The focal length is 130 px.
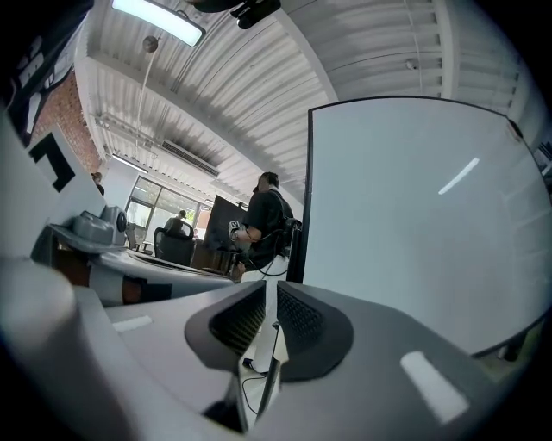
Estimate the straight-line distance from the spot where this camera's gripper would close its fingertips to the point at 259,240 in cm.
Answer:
73.9

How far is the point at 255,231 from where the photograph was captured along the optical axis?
2.685 feet

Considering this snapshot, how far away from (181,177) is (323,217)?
15.837 feet

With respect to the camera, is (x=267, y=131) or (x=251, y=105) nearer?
(x=251, y=105)

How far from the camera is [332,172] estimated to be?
349mm

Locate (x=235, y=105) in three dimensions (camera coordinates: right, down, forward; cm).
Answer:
(-57.1, -160.7, 145.7)

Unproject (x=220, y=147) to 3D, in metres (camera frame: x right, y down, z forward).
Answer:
(-1.129, -1.439, 2.329)

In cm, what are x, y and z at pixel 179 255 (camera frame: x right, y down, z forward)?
(-92.4, 35.3, 105.9)

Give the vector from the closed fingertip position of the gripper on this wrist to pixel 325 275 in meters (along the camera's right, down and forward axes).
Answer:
(0.120, 0.077, 0.167)

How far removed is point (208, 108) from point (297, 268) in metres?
2.407

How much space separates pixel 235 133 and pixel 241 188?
2.079m

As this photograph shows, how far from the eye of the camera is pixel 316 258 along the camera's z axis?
0.295 m

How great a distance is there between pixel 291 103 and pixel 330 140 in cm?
160.6

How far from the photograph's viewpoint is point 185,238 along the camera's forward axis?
44.20 inches

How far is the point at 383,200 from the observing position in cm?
26.1

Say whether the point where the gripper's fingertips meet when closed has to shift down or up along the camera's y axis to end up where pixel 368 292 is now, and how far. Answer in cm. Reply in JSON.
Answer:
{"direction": "down", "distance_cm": 10.3}

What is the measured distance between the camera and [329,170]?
14.05 inches

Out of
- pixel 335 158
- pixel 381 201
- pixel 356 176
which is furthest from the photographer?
pixel 335 158

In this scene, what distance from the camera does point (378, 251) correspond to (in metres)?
0.236

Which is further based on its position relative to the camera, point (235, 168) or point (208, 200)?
point (208, 200)

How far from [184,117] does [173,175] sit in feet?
8.545

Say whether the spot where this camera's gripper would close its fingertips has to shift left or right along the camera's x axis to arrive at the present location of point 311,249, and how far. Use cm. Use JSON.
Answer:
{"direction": "right", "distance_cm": 9.4}

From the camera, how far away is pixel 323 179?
357 mm

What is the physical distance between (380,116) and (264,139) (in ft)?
6.886

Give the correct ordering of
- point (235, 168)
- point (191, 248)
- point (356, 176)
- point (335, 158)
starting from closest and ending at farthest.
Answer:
1. point (356, 176)
2. point (335, 158)
3. point (191, 248)
4. point (235, 168)

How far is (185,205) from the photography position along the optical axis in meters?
4.283

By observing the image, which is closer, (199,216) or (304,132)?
(304,132)
